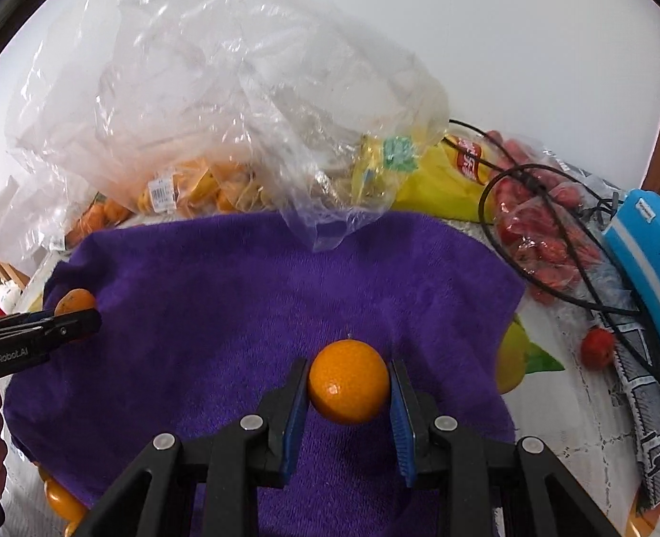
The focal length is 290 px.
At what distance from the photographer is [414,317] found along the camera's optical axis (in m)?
0.145

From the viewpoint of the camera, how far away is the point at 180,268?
22.2 cm

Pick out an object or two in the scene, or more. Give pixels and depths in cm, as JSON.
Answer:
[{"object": "yellow snack bag", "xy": [438, 178], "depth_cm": 21.3}, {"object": "loose red fruit", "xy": [598, 349], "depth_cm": 11.5}, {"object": "smooth orange", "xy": [349, 382], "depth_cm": 9.7}]

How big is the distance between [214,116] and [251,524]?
0.254 metres

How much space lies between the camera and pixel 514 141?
0.249m

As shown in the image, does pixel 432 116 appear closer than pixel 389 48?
No

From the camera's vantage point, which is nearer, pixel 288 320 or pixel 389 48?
pixel 288 320

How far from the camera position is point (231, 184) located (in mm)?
263

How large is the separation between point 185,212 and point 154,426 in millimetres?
205

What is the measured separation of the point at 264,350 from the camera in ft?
0.528

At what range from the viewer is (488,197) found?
0.195 m

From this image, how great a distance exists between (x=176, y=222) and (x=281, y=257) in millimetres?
97

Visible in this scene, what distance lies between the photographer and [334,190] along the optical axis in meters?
0.193

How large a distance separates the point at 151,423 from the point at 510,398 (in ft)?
0.668

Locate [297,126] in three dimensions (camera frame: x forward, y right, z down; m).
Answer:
(0.207, -0.026, -0.109)

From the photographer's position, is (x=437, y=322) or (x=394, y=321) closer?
(x=437, y=322)

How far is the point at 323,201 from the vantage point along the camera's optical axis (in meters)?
0.185

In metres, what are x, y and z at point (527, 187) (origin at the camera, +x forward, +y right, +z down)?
(0.188, 0.155, -0.068)
